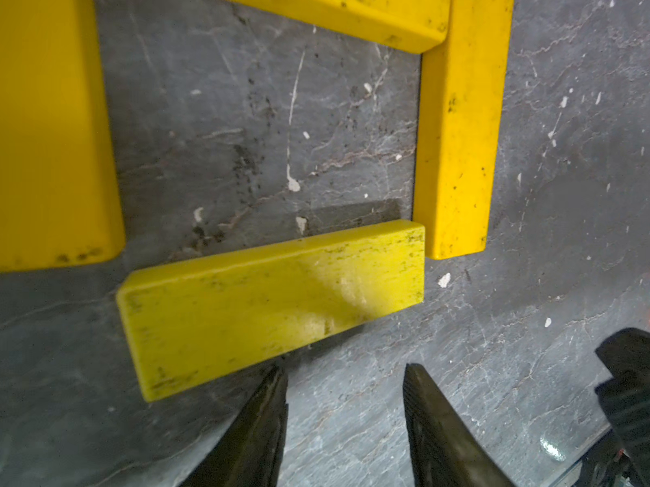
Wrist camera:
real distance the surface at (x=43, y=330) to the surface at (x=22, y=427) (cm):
2.4
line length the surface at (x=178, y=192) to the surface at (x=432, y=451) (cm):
9.2
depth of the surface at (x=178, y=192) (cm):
7.6
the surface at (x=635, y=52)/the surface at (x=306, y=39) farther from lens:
surface at (x=635, y=52)
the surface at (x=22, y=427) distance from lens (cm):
7.5
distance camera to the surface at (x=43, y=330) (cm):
7.2
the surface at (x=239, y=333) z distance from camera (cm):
7.6
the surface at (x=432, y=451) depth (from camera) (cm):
7.0
